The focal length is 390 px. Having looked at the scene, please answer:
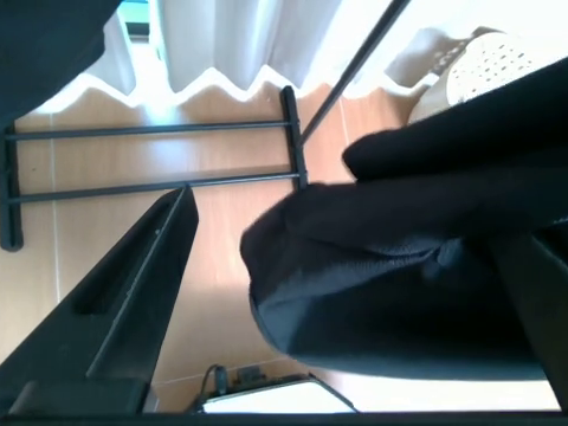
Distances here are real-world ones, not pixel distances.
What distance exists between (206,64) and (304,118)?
331mm

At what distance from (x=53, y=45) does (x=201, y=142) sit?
76.7cm

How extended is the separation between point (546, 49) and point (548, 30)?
103mm

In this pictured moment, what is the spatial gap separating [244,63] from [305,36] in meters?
0.181

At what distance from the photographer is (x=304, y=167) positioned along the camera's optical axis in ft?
3.837

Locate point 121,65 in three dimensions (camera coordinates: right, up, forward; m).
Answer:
(-0.398, 0.363, 0.984)

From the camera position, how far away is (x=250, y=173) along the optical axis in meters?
1.160

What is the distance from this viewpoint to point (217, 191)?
1126mm

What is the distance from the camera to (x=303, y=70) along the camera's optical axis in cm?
111.0

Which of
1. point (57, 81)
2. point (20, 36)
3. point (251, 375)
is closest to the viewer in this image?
point (20, 36)

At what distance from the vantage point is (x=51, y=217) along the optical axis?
3.357ft

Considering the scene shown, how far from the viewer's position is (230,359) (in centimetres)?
104.1

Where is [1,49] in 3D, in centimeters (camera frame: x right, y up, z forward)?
(-23.4, 13.7, 34.1)

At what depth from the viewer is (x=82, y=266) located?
3.337ft

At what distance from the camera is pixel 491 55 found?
45.11 inches

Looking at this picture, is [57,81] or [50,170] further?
[50,170]

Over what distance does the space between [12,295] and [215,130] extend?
0.655m

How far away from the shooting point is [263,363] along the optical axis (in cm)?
105.5

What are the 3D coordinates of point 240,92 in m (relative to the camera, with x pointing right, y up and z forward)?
(-0.130, 0.369, 1.204)

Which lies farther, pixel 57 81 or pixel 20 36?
pixel 57 81

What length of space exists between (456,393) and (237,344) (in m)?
0.686

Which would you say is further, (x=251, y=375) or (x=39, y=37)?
(x=251, y=375)

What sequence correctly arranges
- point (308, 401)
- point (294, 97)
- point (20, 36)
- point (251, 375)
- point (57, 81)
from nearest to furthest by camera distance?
point (20, 36)
point (57, 81)
point (308, 401)
point (251, 375)
point (294, 97)
